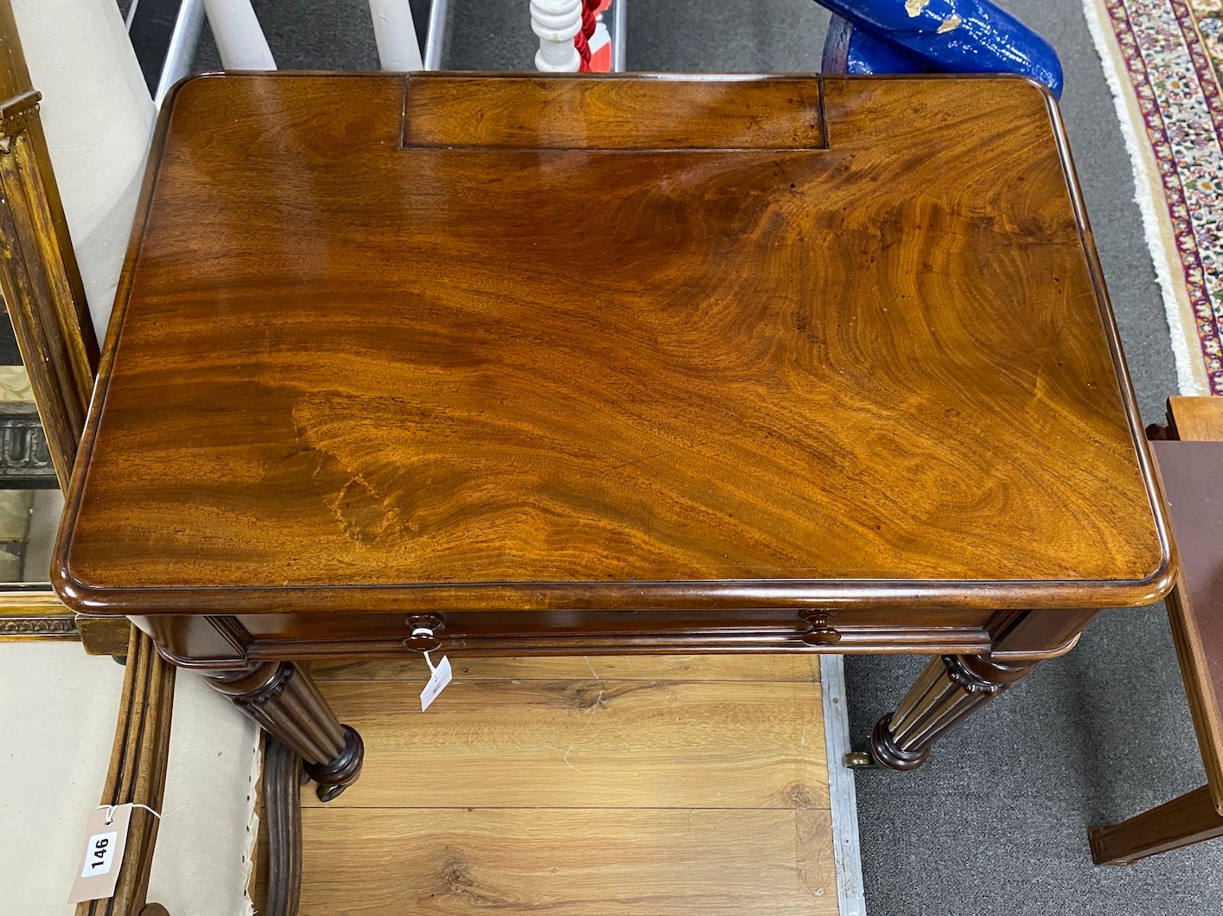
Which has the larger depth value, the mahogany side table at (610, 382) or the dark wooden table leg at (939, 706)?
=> The dark wooden table leg is further.
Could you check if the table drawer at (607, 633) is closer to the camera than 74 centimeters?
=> No
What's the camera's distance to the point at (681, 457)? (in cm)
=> It's roughly 110.8 centimeters from the lens.
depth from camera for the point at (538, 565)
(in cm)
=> 106.7 centimeters.
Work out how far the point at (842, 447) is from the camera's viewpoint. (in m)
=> Around 1.117 meters.
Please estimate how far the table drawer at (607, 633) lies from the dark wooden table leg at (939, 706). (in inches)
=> Estimated: 14.7 inches.
